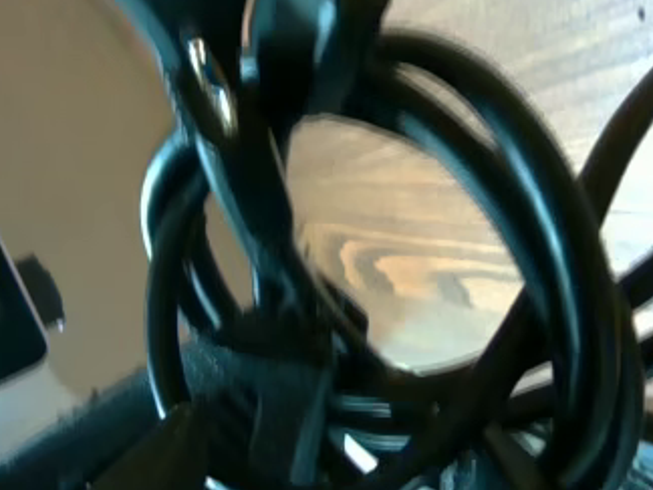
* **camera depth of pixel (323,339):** 109 mm
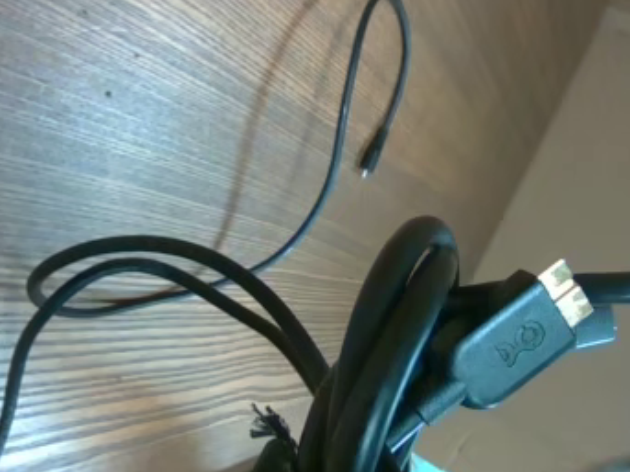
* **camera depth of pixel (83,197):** 293 mm
